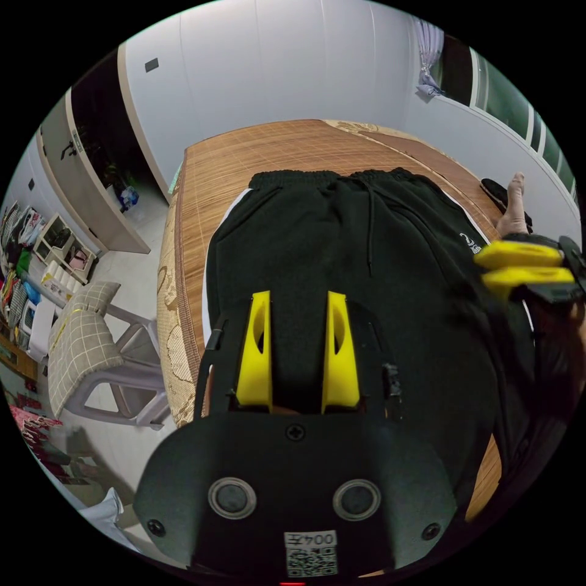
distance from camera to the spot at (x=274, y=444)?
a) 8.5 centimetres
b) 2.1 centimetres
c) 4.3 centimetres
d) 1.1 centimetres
c) 4.3 centimetres
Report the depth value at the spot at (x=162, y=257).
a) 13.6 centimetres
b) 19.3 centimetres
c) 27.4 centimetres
c) 27.4 centimetres
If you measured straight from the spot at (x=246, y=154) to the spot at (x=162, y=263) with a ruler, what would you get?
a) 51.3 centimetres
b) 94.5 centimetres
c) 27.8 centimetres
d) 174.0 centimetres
a) 51.3 centimetres
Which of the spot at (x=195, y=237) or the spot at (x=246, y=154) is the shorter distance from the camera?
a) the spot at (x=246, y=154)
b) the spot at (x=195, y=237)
b) the spot at (x=195, y=237)
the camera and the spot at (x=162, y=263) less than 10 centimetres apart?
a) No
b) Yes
a) No
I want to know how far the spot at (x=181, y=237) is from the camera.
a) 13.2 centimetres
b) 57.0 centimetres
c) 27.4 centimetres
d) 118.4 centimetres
c) 27.4 centimetres
